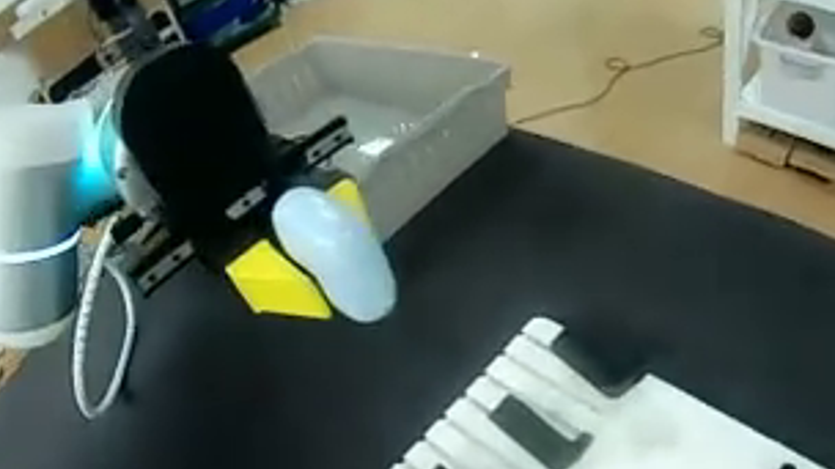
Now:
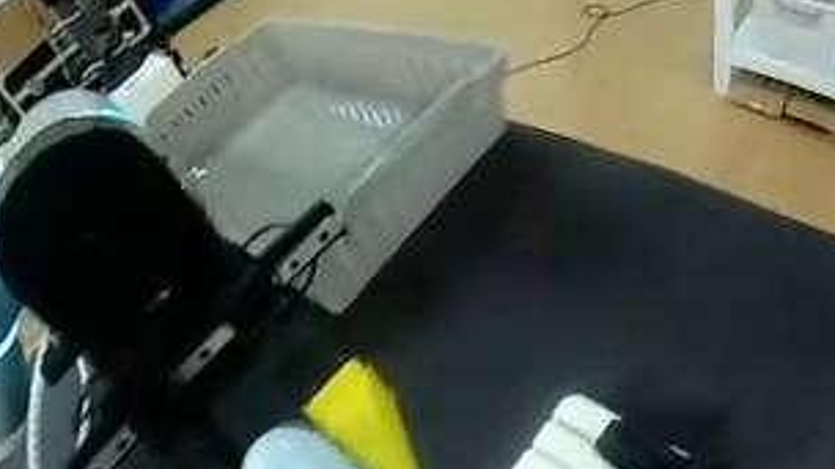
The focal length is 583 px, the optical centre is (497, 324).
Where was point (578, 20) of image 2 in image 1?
[600, 72]
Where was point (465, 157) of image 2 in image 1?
[472, 151]
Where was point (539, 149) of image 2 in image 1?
[535, 149]
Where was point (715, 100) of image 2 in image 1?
[723, 149]
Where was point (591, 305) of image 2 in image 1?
[562, 258]
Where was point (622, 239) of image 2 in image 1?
[592, 213]
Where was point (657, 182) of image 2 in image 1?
[627, 173]
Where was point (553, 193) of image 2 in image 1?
[541, 179]
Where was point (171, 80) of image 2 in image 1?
hidden
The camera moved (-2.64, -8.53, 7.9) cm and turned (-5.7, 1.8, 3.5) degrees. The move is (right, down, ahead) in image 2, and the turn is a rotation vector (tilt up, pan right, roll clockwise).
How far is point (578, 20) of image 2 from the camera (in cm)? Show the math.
Match in image 1: (600, 72)
Lens distortion: too large to triangulate
Estimated depth: about 186.1 cm
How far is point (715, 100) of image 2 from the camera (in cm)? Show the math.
Match in image 1: (723, 149)
Lens distortion: too large to triangulate
Estimated depth: about 151.6 cm
